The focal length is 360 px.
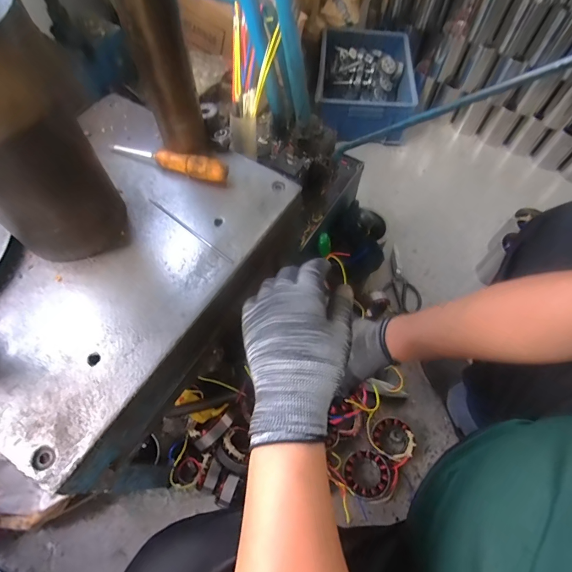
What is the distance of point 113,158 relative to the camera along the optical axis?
1.767ft

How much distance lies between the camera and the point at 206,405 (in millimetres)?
714

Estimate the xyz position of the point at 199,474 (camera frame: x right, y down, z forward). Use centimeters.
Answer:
(-15.8, 34.3, 65.6)

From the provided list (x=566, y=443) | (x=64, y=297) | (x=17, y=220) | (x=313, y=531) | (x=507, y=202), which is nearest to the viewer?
(x=313, y=531)

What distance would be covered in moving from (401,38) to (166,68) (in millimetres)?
1066

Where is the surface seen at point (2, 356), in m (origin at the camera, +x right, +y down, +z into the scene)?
(-0.312, 0.078, 0.397)

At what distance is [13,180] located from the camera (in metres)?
0.341

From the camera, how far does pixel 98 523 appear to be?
69.5 centimetres

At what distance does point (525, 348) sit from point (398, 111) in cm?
88.3

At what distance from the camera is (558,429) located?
349mm

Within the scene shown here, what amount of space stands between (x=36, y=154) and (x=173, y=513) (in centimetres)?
67.1

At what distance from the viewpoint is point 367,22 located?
4.173 ft

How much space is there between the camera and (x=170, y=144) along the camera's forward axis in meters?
0.507

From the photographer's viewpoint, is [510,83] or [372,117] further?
[372,117]

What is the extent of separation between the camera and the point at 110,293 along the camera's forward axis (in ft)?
1.433

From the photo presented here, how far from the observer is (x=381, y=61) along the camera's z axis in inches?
45.50

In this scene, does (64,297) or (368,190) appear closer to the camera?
(64,297)

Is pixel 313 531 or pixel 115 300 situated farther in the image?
pixel 115 300

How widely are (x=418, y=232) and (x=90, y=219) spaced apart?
0.903 m

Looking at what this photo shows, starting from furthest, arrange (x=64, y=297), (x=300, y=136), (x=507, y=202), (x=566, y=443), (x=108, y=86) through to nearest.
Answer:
(x=507, y=202)
(x=108, y=86)
(x=300, y=136)
(x=64, y=297)
(x=566, y=443)

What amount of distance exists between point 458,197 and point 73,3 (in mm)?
1134

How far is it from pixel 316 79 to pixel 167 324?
3.357 feet

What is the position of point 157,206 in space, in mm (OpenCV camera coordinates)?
(-178, -111, 499)
